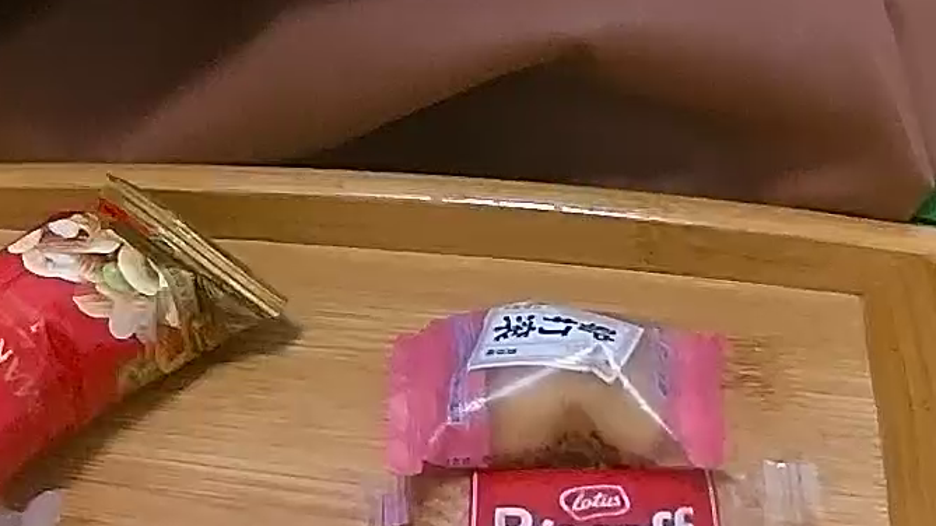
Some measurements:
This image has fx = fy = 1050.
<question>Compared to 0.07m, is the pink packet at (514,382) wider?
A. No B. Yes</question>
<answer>A. No</answer>
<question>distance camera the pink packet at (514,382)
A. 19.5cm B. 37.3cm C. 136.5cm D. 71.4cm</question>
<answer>A. 19.5cm</answer>
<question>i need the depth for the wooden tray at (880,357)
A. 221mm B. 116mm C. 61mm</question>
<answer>A. 221mm</answer>
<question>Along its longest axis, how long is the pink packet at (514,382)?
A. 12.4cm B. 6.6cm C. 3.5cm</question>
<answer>B. 6.6cm</answer>
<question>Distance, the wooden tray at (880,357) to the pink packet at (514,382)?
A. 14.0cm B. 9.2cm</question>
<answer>B. 9.2cm</answer>
